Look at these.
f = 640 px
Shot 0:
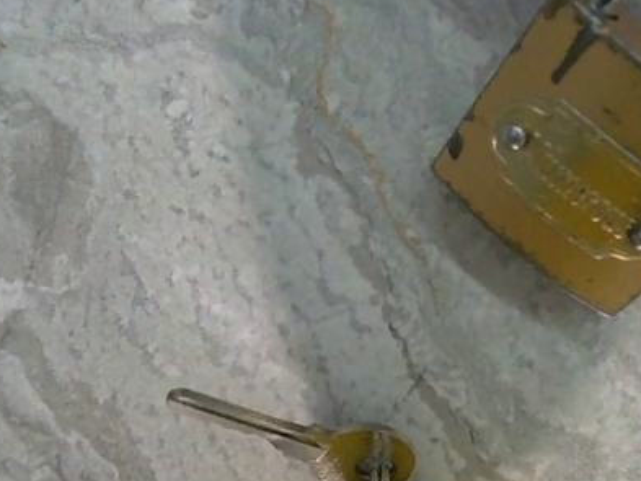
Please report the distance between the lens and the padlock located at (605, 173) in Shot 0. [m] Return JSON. {"estimate_m": 0.066}
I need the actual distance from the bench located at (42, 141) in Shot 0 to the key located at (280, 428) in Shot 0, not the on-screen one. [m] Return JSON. {"estimate_m": 0.058}
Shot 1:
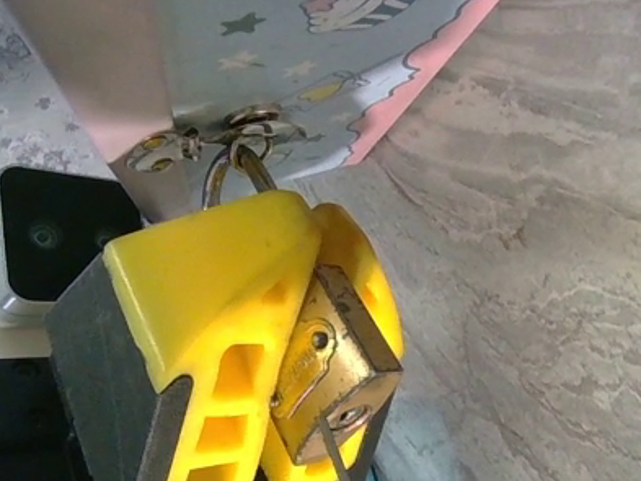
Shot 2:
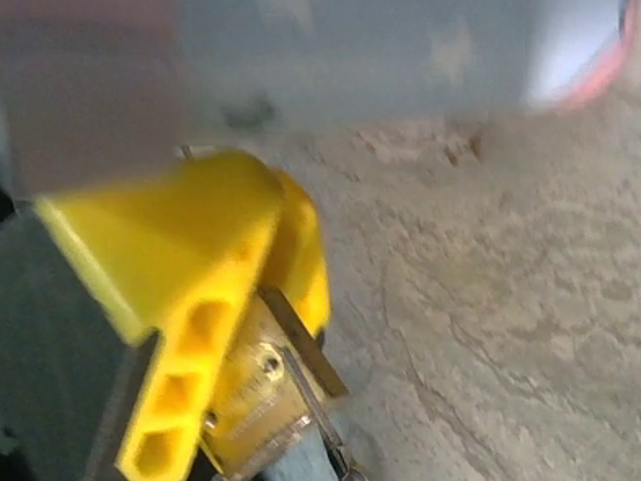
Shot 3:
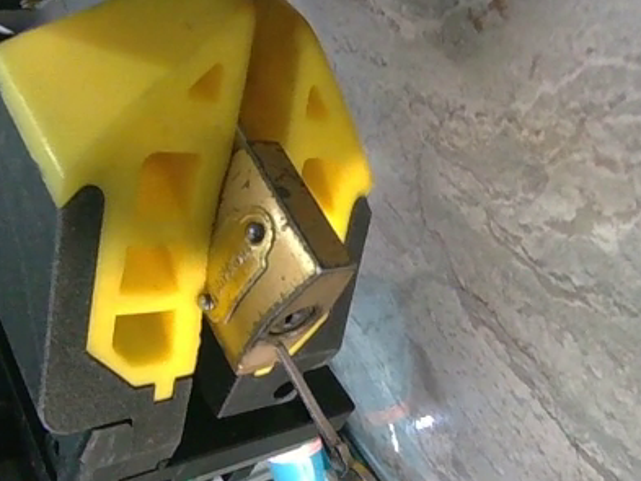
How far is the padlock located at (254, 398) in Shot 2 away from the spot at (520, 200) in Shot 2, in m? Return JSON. {"estimate_m": 0.060}
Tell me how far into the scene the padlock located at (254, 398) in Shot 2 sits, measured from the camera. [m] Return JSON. {"estimate_m": 0.119}
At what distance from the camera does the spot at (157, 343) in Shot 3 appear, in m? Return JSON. {"estimate_m": 0.105}
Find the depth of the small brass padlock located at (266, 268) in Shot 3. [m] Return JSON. {"estimate_m": 0.097}
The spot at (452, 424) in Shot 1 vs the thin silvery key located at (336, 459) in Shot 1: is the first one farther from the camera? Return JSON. {"estimate": true}
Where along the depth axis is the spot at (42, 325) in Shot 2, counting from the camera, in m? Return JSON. {"estimate_m": 0.112}
